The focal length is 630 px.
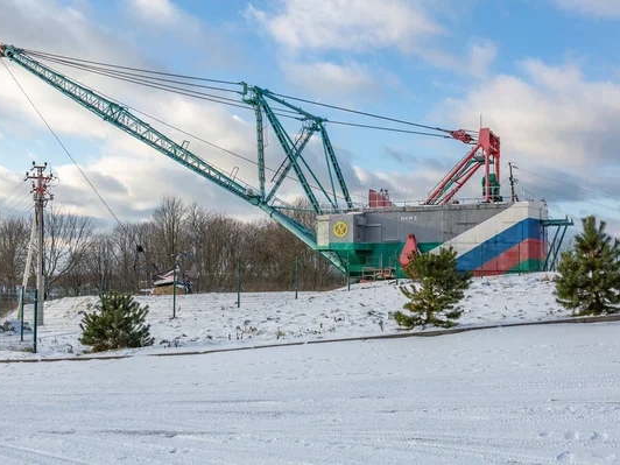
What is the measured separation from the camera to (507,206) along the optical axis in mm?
32682

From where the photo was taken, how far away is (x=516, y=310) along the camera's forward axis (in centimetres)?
1919

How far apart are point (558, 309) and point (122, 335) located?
482 inches

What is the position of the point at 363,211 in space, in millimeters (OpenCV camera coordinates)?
(3028, -1197, 35964)

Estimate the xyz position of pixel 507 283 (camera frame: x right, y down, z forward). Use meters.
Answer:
(7.76, 2.02, 24.68)

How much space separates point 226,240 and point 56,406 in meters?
57.0

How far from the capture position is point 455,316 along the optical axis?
14.7 meters

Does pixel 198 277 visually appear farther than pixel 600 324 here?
Yes

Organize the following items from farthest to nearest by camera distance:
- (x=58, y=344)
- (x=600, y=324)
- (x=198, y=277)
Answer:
(x=198, y=277), (x=58, y=344), (x=600, y=324)

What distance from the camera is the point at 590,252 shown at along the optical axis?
15.4m

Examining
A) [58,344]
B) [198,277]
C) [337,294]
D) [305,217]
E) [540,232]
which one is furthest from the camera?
[305,217]

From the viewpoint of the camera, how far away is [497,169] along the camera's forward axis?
119 ft

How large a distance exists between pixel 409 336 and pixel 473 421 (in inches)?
314

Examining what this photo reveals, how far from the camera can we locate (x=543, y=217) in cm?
3356

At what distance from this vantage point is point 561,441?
5612 mm

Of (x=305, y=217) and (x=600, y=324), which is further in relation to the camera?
(x=305, y=217)

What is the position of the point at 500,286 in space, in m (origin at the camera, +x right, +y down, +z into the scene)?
(7.36, 2.07, 24.25)

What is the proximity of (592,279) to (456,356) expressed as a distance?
5.60 metres

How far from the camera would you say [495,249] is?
32.7 metres

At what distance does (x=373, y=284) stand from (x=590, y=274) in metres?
15.7

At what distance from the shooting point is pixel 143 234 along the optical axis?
230ft

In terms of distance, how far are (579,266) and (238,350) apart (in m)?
8.40

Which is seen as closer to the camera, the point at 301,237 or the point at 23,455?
the point at 23,455
